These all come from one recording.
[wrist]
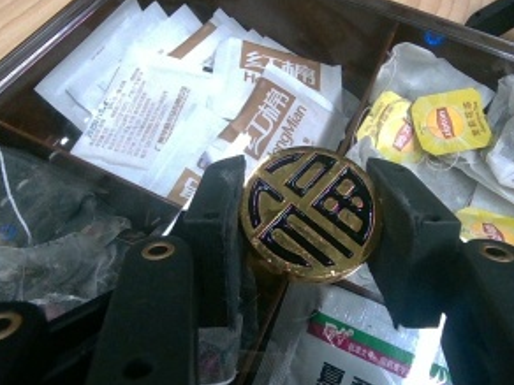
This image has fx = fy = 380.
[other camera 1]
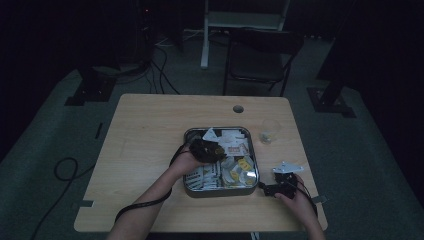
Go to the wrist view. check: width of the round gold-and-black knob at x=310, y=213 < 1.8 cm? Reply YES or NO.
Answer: NO.
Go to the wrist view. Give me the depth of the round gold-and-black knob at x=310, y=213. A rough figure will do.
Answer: 9 cm.
